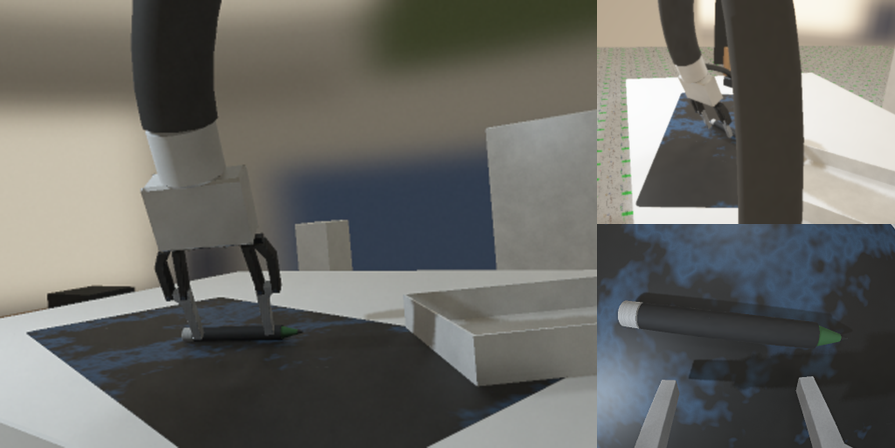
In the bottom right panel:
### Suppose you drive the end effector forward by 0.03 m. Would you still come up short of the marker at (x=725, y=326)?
nope

